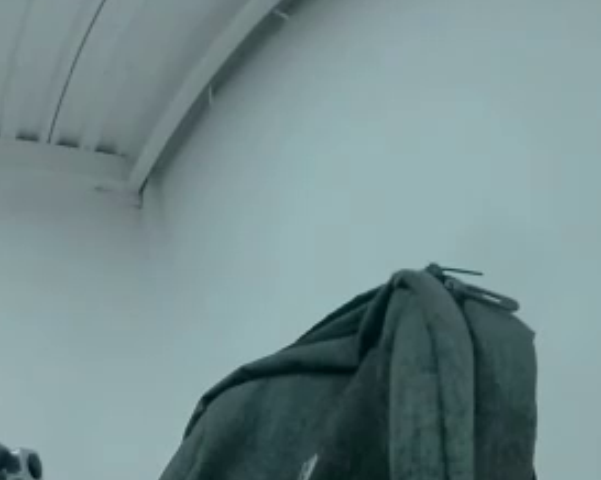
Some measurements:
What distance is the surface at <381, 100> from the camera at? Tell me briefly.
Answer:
Looking through the camera, the surface at <381, 100> is about 43.0 in away.
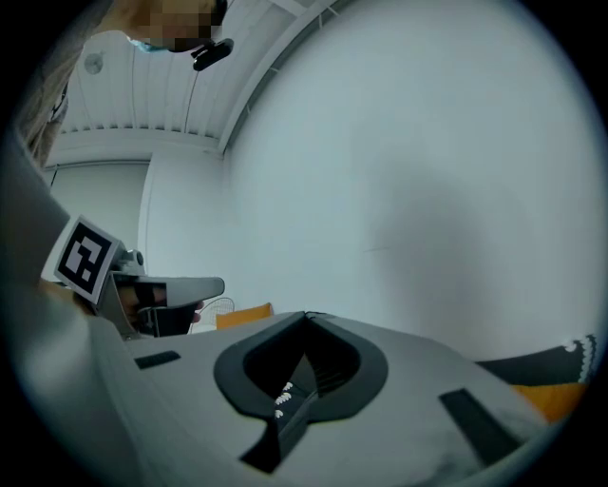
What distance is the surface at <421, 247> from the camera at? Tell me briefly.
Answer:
Looking through the camera, the surface at <421, 247> is about 13.0 in away.
